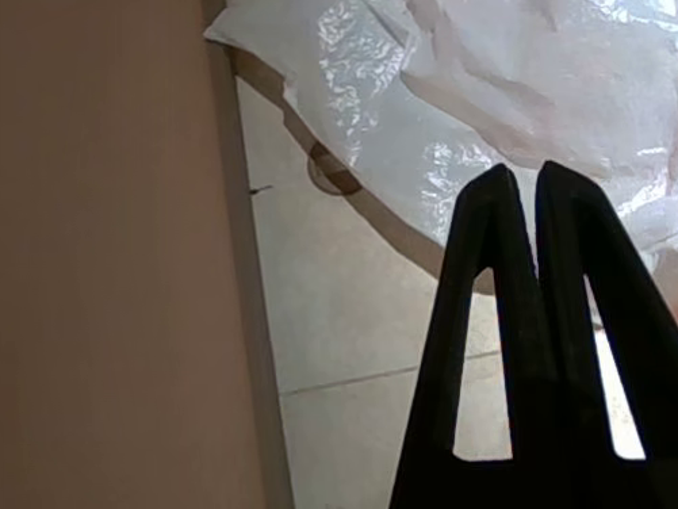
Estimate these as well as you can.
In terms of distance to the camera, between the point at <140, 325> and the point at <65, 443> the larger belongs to the point at <140, 325>.
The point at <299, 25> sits seventy-two centimetres from the camera.
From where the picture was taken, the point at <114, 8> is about fifty-four centimetres away.
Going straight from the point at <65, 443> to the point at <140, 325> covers eleven centimetres.
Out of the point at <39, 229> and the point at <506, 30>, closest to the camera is the point at <39, 229>.
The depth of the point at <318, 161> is seventy-seven centimetres.
